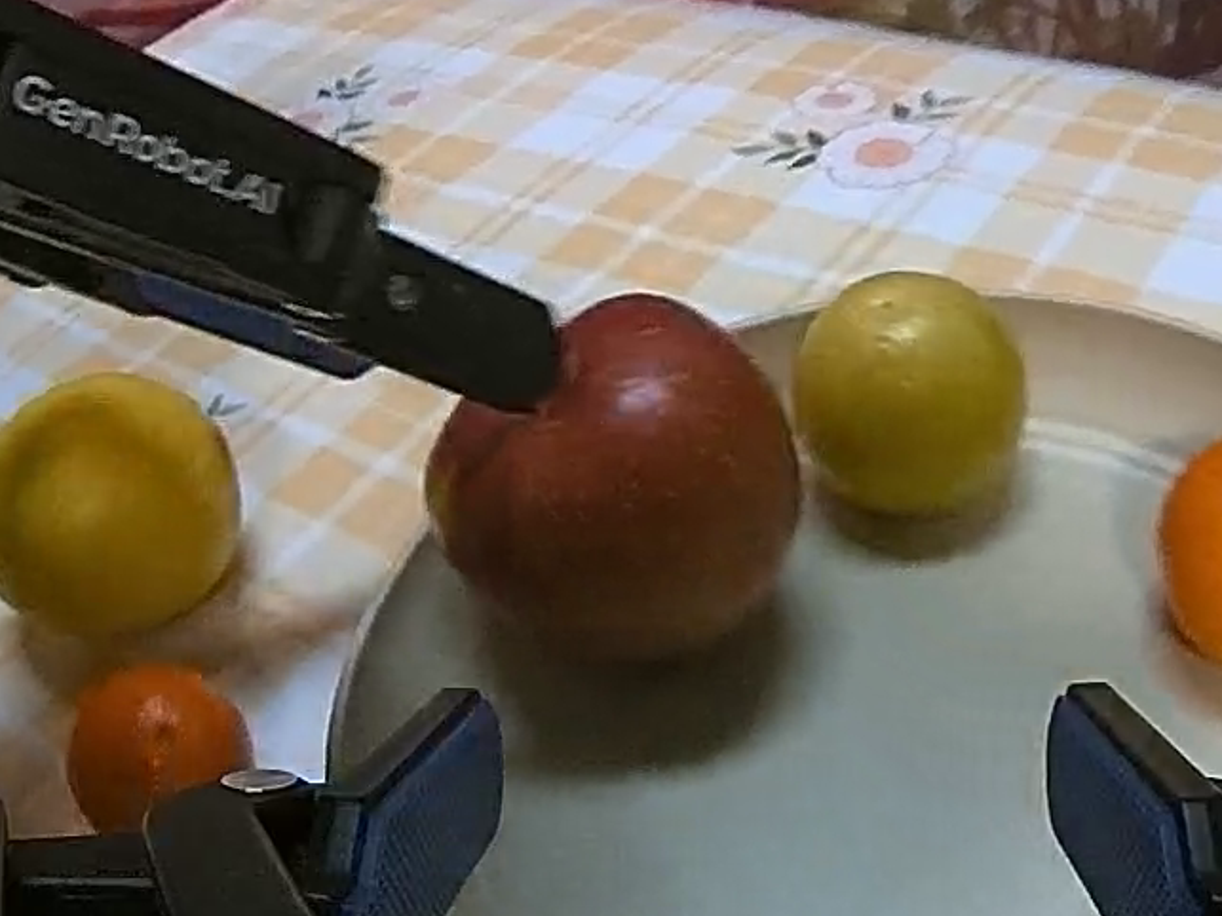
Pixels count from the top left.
Considering the gripper fingers open to 0.033 metres, is the apple too wide to fit between them?
[A] Yes
[B] No
A
If the robot picked up the plate at (770, 865), which way would it have to carry it in the image to reach the lemon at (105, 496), down or up?
[A] up
[B] down
A
To put the plate at (770, 865) where the lemon is, should it go right or left in the photo?
[A] left
[B] right
A
